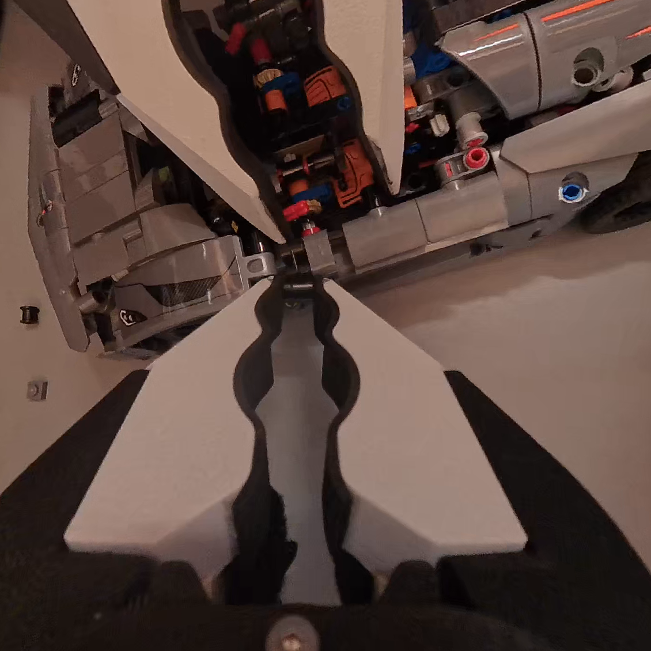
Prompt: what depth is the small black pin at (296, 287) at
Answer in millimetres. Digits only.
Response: 146

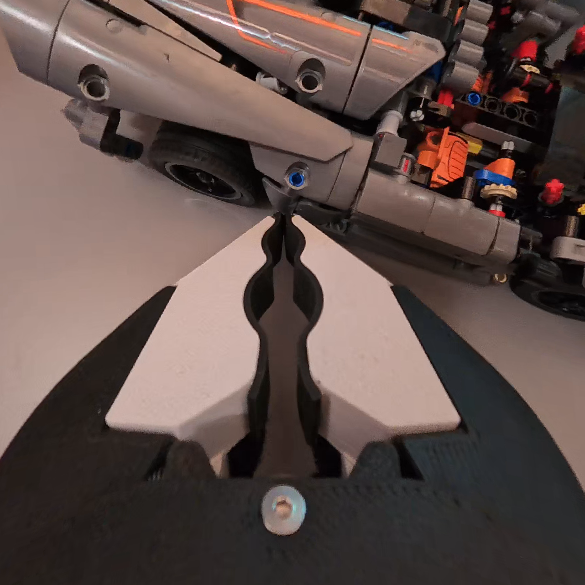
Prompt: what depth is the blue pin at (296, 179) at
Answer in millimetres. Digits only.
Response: 118

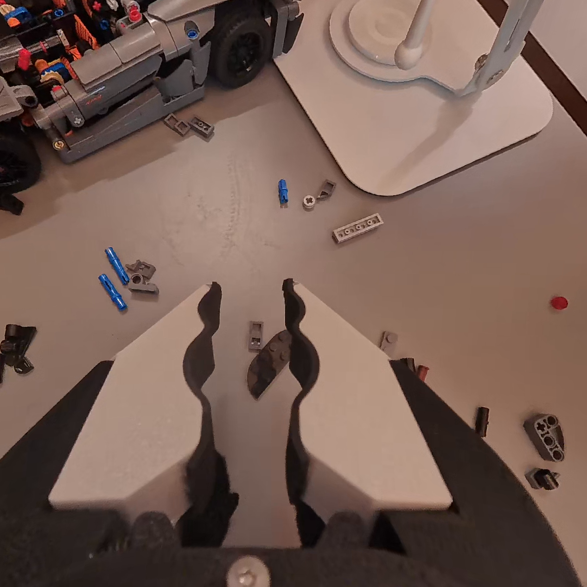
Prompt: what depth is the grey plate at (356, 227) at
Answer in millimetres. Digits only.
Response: 242

